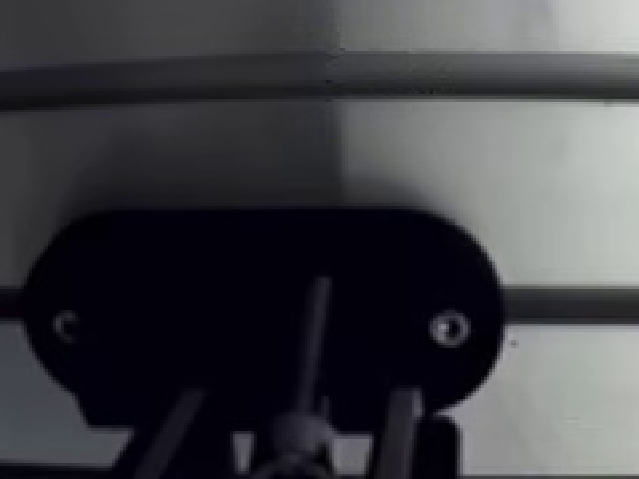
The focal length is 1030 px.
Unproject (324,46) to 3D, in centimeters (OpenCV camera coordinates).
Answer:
(0.1, -3.7, 19.6)

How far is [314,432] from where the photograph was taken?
0.566 feet

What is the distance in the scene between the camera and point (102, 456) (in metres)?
0.246

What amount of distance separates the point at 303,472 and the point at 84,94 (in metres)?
0.094

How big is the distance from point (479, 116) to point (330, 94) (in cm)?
3.0

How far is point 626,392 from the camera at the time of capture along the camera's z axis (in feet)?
0.718

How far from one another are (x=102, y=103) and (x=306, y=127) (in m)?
0.044

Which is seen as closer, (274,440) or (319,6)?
(274,440)

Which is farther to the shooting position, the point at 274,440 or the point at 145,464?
the point at 274,440

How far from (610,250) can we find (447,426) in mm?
63

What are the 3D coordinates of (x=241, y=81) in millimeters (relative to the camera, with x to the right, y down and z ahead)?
(-16, -32, 207)

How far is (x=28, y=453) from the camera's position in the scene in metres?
0.249

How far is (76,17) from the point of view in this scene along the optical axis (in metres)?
0.200

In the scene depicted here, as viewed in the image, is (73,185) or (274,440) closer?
(274,440)

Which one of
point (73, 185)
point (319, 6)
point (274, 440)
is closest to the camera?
point (274, 440)

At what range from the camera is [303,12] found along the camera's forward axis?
7.62 inches

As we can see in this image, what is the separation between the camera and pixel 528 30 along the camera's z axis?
18.9cm

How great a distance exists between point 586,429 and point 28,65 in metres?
0.146

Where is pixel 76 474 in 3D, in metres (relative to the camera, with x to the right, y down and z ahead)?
(-0.064, 0.059, 0.255)

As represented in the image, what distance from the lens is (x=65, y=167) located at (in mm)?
215

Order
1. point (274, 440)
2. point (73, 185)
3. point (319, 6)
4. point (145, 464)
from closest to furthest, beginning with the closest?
point (145, 464)
point (274, 440)
point (319, 6)
point (73, 185)

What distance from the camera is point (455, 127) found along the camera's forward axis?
0.655 ft

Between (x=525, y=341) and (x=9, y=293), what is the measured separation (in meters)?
0.120
